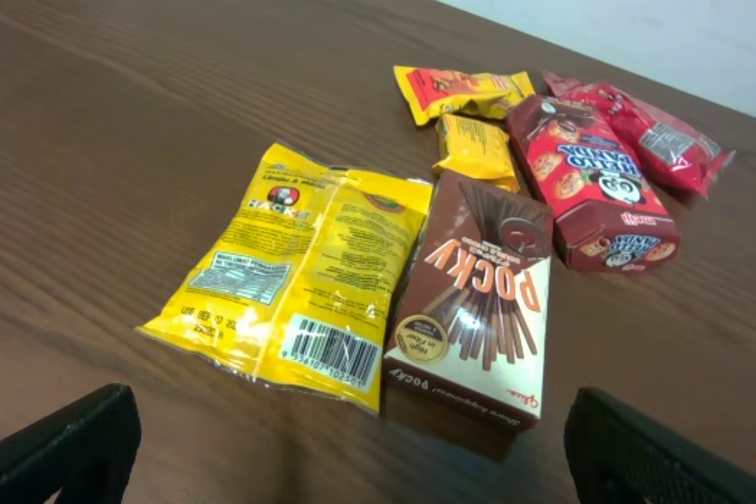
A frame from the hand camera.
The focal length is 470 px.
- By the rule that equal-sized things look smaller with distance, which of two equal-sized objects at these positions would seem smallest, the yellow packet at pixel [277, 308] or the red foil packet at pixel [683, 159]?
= the red foil packet
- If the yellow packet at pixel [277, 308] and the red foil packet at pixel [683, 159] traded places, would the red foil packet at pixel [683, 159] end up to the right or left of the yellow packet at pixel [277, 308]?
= left
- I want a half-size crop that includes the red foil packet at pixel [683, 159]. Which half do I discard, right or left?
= left
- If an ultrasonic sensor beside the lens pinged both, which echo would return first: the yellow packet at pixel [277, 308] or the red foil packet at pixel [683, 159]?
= the yellow packet
